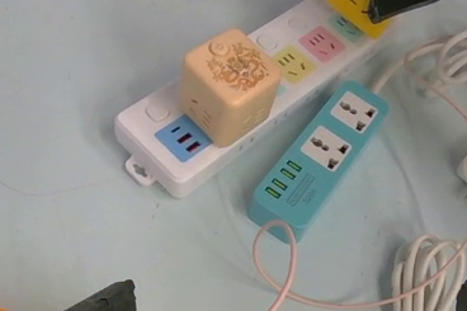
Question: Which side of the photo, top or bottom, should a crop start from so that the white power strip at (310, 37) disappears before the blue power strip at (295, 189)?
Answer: top

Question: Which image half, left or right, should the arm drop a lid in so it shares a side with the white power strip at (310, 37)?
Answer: right

